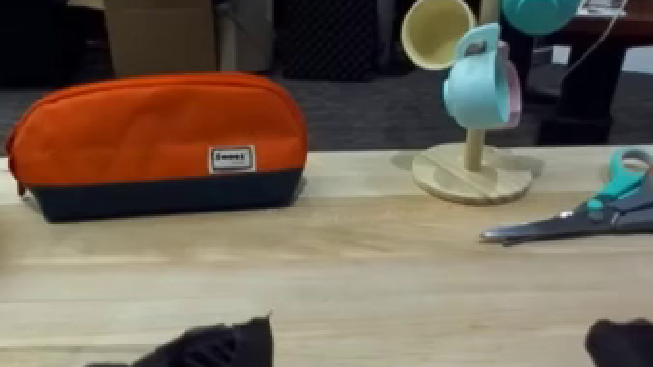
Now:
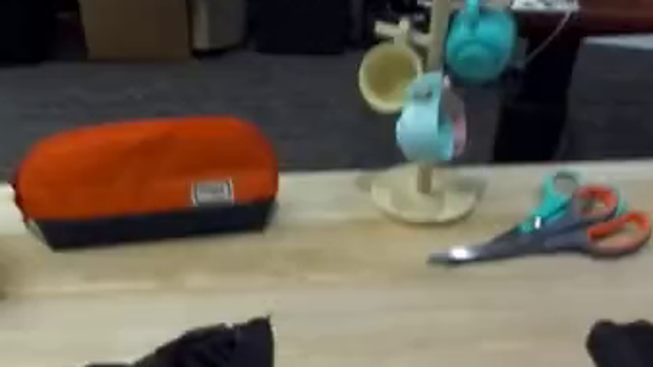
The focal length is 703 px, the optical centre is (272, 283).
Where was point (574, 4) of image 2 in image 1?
[620, 11]
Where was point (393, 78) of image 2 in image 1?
[440, 36]
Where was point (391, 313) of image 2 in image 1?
[438, 294]
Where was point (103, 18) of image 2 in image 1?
[130, 42]
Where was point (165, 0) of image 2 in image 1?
[192, 25]
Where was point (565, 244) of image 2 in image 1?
[640, 223]
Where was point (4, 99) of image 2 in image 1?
hidden
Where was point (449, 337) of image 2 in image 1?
[509, 320]
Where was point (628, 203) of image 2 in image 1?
out of view
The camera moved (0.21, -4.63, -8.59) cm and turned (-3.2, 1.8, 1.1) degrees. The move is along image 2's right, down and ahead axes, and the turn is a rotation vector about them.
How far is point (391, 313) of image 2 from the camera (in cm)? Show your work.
Same point in image 1: (438, 294)
Lens distortion: small
Corrected for the turn = (438, 294) rotated by (3.2, -1.8, -1.1) degrees = (415, 252)
Disparity in y = 252 - 313 = -61 px
Pixels from centre = 252 - 283 = -31 px
Depth = (focal length * move down - pixels from centre * move ahead) / disparity = (703 * (-4.63) - (-31) * (-8.59)) / (-61) = (-3254.89 - 266.29) / (-61) = -3521.18 / (-61) = 57.7 cm
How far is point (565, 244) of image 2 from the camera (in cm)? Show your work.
Same point in image 1: (640, 223)
Lens distortion: small
Corrected for the turn = (640, 223) rotated by (3.2, -1.8, -1.1) degrees = (613, 178)
Disparity in y = 178 - 244 = -66 px
Pixels from centre = 178 - 283 = -105 px
Depth = (focal length * move down - pixels from centre * move ahead) / disparity = (703 * (-4.63) - (-105) * (-8.59)) / (-66) = (-3254.89 - 901.95) / (-66) = -4156.84 / (-66) = 63.0 cm
